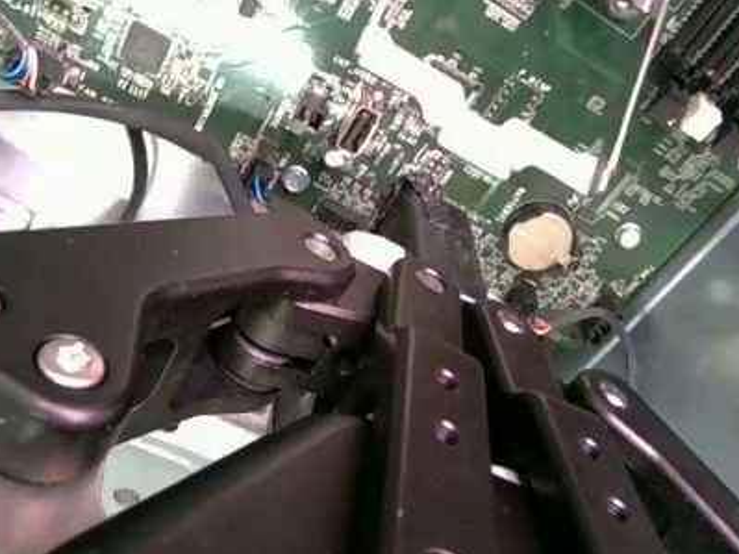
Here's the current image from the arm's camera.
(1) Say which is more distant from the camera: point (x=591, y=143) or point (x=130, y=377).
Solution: From the camera's viewpoint, the farther of point (x=591, y=143) and point (x=130, y=377) is point (x=591, y=143).
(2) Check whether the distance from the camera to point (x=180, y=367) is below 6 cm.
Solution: No.
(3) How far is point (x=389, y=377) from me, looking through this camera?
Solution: Point (x=389, y=377) appears at a camera distance of 9.5 cm.
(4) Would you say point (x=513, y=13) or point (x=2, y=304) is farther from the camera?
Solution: Of point (x=513, y=13) and point (x=2, y=304), the more distant from the viewpoint is point (x=513, y=13).
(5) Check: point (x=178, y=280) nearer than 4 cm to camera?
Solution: No.
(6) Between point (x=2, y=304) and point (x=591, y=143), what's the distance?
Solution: The straight-line distance between point (x=2, y=304) and point (x=591, y=143) is 17.1 cm.
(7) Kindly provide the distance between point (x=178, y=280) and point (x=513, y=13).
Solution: The distance from point (x=178, y=280) to point (x=513, y=13) is 13.2 cm.
